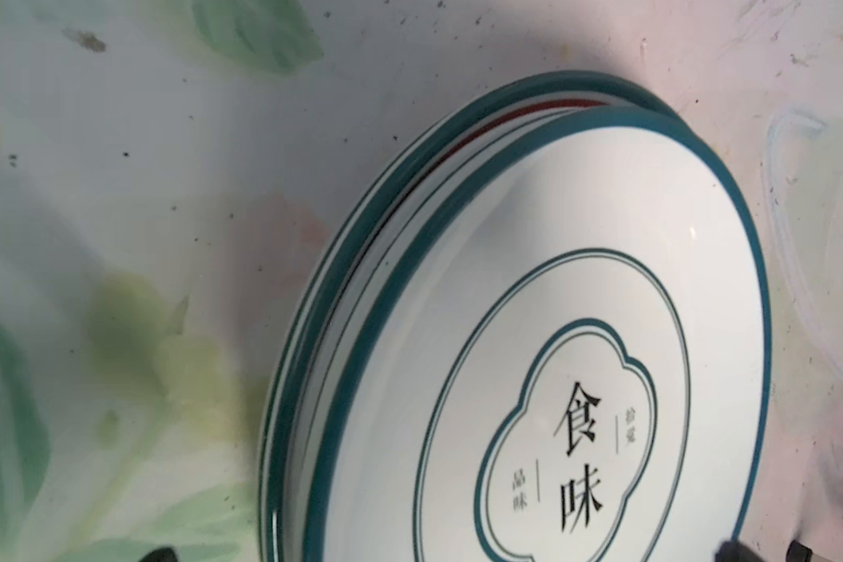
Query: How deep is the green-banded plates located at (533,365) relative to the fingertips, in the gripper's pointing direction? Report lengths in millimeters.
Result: 61 millimeters
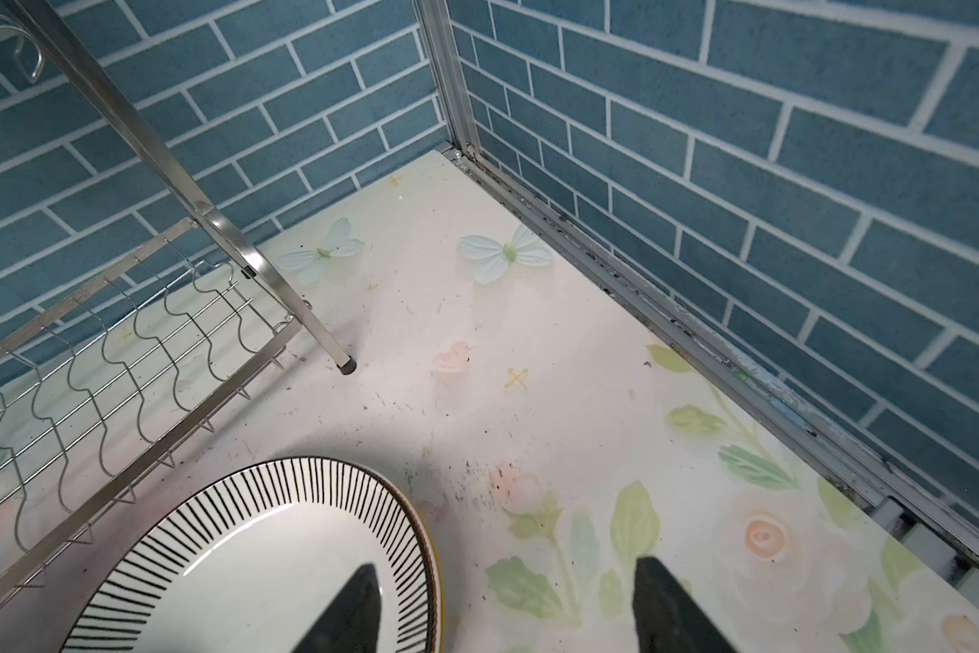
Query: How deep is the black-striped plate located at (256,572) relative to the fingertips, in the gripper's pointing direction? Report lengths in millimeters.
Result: 139 millimeters
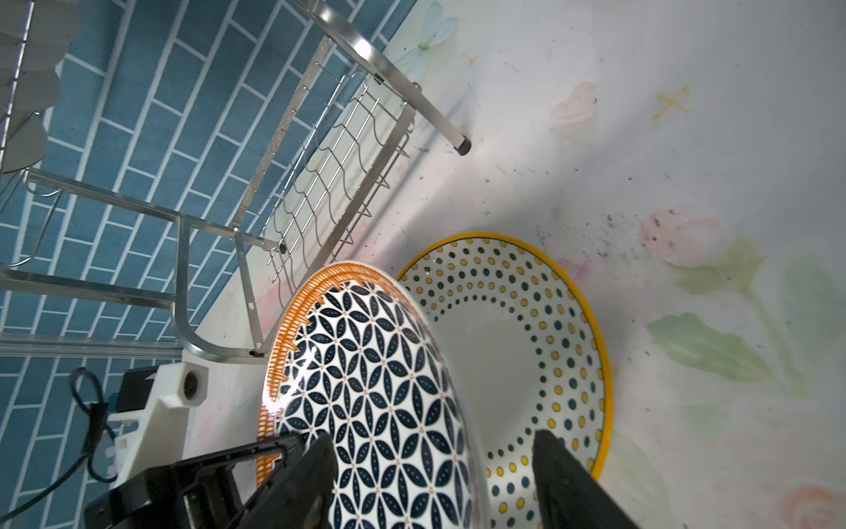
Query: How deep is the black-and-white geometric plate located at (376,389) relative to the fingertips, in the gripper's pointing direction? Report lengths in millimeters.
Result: 87 millimeters
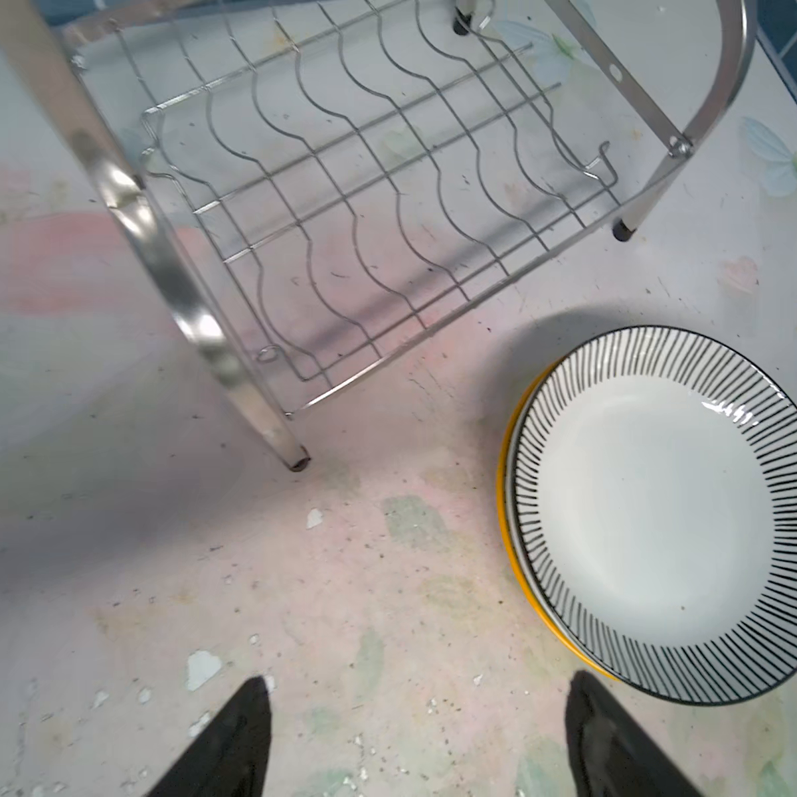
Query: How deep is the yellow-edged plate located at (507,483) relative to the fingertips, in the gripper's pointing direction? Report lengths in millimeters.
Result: 151 millimeters
